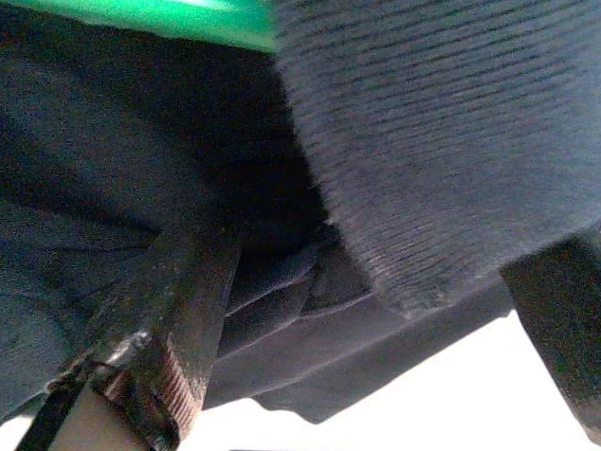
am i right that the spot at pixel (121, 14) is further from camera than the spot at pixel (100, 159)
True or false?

False

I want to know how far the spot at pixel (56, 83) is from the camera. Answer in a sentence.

From the lens, the spot at pixel (56, 83) is about 8.5 cm away.

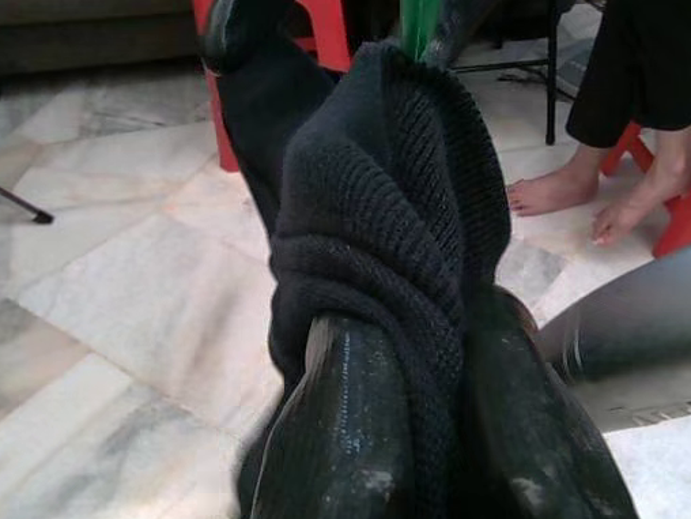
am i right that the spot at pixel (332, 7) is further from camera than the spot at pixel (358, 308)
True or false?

True

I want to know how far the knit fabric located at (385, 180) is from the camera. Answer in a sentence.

From the lens, the knit fabric located at (385, 180) is about 7.8 cm away.

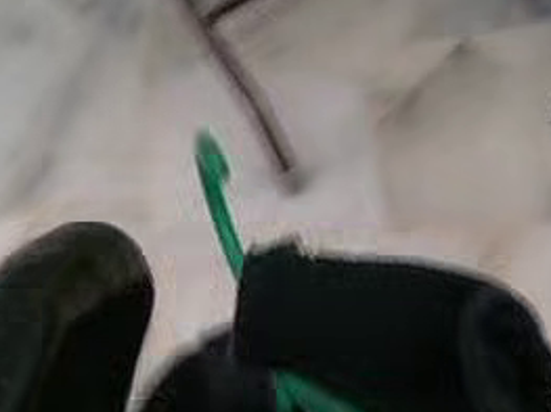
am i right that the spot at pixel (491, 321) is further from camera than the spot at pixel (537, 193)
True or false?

False

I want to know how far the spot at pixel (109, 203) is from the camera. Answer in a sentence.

From the lens, the spot at pixel (109, 203) is about 105.0 cm away.

